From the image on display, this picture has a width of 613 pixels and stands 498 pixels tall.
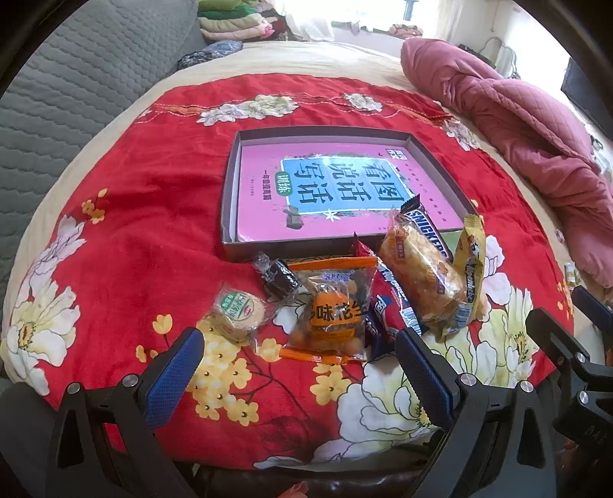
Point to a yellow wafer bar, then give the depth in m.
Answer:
(472, 268), 0.162 m

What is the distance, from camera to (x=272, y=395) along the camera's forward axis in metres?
0.151

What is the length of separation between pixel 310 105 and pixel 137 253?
1.415 feet

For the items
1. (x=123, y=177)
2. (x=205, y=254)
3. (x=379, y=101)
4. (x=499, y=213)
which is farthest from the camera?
(x=379, y=101)

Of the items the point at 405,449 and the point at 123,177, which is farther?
the point at 123,177

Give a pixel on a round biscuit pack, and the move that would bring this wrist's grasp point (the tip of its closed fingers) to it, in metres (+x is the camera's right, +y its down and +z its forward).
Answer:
(238, 311), offset (-0.048, 0.003, 0.044)

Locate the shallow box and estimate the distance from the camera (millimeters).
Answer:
(230, 199), 247 millimeters

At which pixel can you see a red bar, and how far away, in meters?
(387, 295), 0.177 meters

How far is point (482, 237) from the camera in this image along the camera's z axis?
158mm

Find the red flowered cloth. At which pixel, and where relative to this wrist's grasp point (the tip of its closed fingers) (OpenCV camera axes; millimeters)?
[127, 238], offset (-201, -63, 88)

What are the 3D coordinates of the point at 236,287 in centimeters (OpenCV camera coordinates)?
(-5.8, 2.2, 20.5)

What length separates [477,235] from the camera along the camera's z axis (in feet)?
0.511

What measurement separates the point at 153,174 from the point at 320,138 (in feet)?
0.854

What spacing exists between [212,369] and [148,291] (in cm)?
9.9

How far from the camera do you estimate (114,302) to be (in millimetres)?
179

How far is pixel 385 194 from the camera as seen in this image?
0.289 metres

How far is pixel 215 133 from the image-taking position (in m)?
0.351

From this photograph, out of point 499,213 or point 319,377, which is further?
point 499,213

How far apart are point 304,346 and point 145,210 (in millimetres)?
261

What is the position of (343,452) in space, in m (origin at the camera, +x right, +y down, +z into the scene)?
(0.032, 0.147, 0.137)

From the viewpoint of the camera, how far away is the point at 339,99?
0.449 meters

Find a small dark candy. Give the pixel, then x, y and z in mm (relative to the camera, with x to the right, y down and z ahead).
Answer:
[279,277], at (-19, 12, 197)

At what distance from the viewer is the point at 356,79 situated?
537mm
